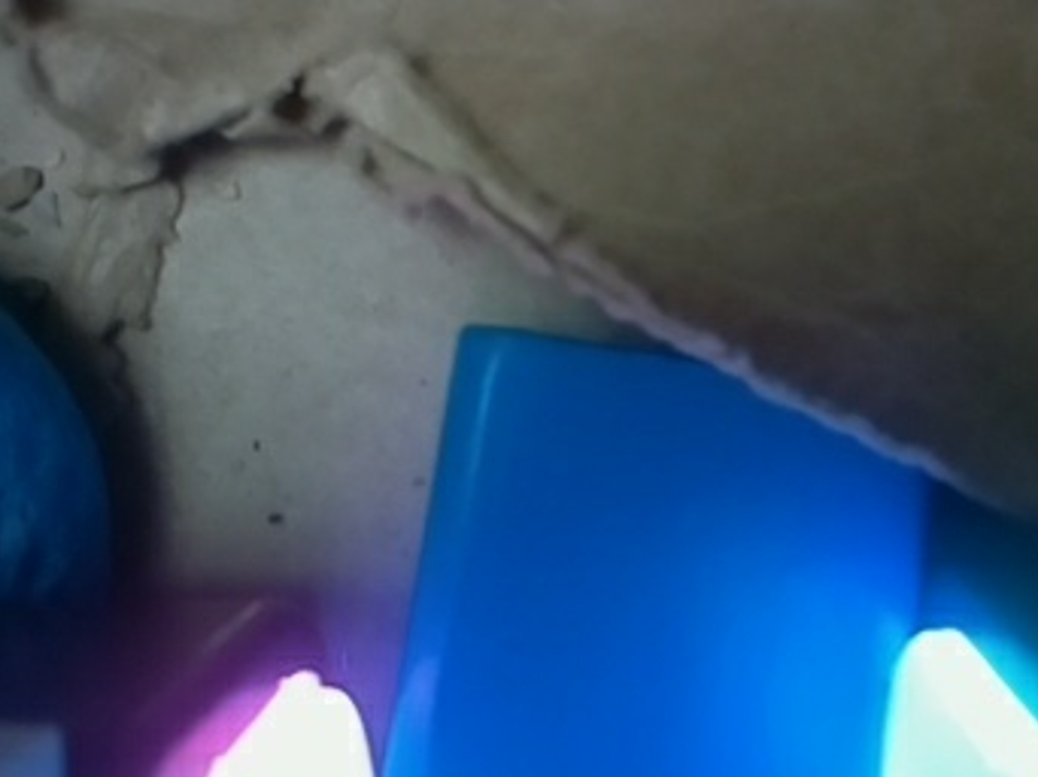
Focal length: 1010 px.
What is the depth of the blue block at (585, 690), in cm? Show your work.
Actual span ≈ 3.0 cm
Edge pixels: (405, 668), (881, 728)
Span in the image = √((881 - 405)² + (728 - 668)²) = 480 px
Depth = focal length × actual span / span in the image = 1010 × 3.0 / 480 = 6.3 cm
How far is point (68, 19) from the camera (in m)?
0.06
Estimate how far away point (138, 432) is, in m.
0.07
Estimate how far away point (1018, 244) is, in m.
0.06
